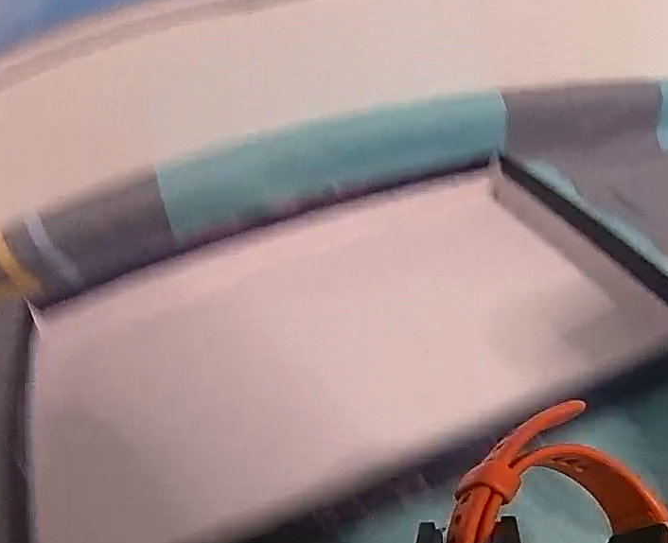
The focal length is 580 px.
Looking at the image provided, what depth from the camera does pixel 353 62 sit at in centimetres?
38.6

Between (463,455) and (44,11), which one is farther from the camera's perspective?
(44,11)

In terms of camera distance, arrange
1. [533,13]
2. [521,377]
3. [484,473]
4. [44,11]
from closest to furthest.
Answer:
[484,473]
[521,377]
[44,11]
[533,13]

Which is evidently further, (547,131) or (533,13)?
(547,131)

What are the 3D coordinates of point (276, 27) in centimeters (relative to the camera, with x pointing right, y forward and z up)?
(-4.3, 35.9, 16.0)

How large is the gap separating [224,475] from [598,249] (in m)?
0.214

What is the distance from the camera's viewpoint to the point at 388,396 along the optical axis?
9.39 inches

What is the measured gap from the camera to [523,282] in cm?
29.1

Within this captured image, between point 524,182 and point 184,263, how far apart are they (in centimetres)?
20.2

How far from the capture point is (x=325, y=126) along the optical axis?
0.397 metres

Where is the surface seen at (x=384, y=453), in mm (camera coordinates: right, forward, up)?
(19, 215, -70)

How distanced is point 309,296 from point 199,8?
7.86 inches

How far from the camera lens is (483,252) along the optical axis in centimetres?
31.6

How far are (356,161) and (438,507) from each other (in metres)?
0.262

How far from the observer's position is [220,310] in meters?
0.301

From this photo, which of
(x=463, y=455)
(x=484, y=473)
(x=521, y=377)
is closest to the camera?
(x=484, y=473)

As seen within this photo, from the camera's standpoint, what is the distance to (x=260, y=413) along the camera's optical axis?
9.49 inches

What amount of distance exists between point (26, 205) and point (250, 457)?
0.250m

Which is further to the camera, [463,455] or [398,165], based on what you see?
[398,165]

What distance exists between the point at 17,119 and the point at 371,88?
0.240 meters

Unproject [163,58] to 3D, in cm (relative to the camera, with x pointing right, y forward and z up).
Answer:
(-11.3, 34.4, 13.8)

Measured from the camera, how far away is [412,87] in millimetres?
408

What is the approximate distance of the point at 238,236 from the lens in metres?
0.323
